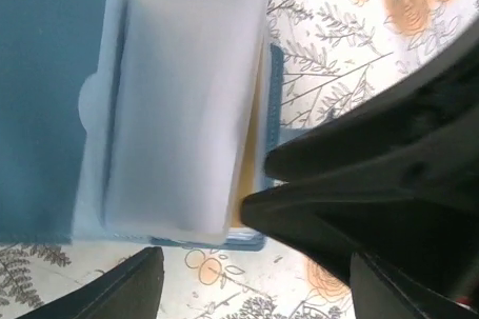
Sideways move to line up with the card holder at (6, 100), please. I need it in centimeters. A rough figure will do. left by 7 cm
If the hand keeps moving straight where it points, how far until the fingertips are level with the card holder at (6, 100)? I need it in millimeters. 17 mm
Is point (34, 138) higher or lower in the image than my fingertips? higher
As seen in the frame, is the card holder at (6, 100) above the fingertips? yes
